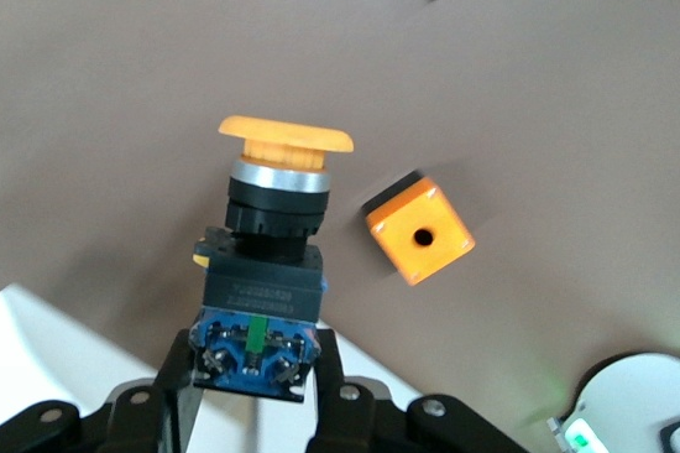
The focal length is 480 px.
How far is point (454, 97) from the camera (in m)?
0.49
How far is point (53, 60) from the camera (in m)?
0.47
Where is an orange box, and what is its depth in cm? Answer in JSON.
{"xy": [414, 224], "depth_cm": 46.0}
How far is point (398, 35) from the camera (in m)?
0.47
